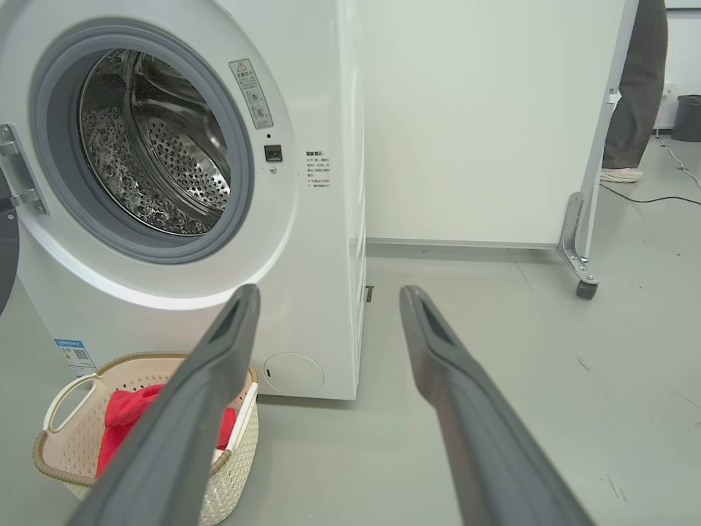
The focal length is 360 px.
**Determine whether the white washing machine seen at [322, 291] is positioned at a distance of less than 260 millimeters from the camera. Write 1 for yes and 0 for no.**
0

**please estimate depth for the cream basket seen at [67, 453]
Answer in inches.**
17.0 inches.

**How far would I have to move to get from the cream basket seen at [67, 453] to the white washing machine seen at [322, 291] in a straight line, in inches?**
15.8 inches.

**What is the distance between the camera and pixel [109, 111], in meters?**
0.632 meters.

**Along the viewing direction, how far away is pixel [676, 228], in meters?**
1.249 meters.

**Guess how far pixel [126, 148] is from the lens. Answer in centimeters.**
68.8 centimeters.

